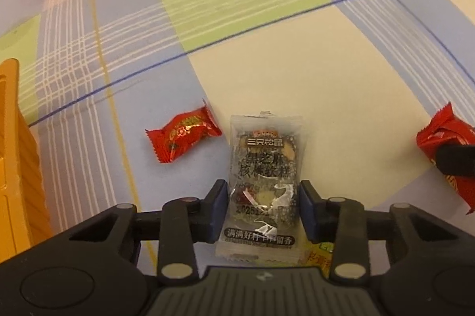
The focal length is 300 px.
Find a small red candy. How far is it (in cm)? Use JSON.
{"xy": [186, 129], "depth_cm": 18.3}
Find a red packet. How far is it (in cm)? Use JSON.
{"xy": [444, 129], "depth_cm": 16.2}
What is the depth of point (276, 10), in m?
0.263
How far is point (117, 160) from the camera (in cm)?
18.9
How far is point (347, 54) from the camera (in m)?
0.237
